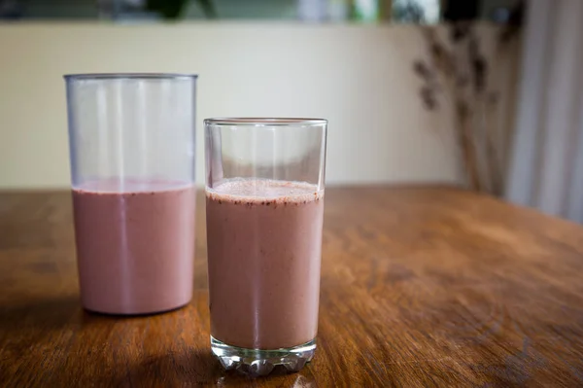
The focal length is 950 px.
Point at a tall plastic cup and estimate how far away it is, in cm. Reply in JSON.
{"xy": [133, 189], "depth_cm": 59.6}
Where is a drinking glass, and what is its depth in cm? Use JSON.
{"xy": [263, 240], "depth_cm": 50.6}
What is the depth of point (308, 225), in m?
0.52
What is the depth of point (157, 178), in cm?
61.4
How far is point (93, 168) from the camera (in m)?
0.60
